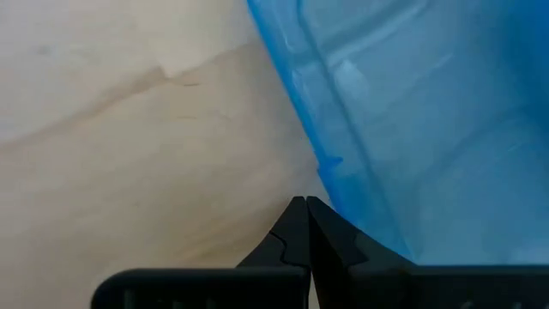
Query: How much distance separates the camera from the spot at pixel x=199, y=154? Answer in inches. A rough figure will do.
Result: 4 inches
Query: hey which is further back, the spot at pixel x=244, y=245 or the spot at pixel x=536, y=97
Result: The spot at pixel x=536, y=97
Query: The spot at pixel x=53, y=277 and the spot at pixel x=199, y=154: distance? Answer in inches. A rough figure will do.
Result: 2 inches
Query: From this vantage point, how far off is the spot at pixel x=213, y=118? Answer in inches. A rough figure will do.
Result: 4 inches
Query: depth from camera for the spot at pixel x=431, y=85
Answer in inches. A rough figure will do.
Result: 5 inches
Query: How far is the spot at pixel x=244, y=223 from me, looking through this camera? Answer in inches. A rough figure will do.
Result: 4 inches
